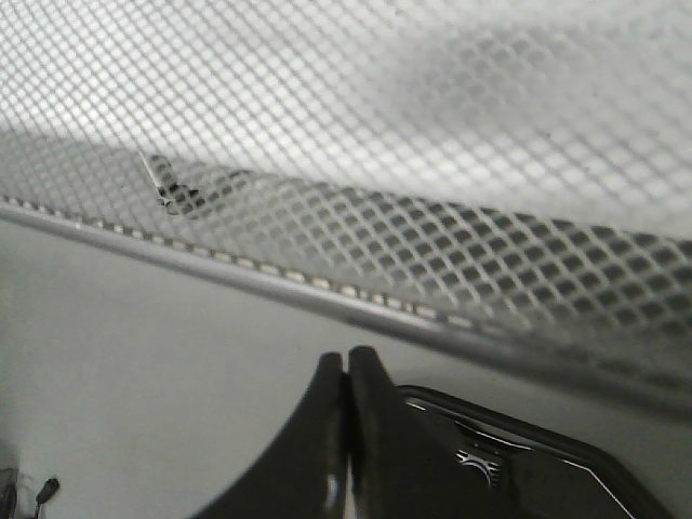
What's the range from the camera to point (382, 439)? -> 3.1 inches
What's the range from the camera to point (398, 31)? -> 8.1 inches
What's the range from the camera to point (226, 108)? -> 9.5 inches
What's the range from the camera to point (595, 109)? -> 6.9 inches
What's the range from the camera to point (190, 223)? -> 11.2 inches
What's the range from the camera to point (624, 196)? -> 6.7 inches
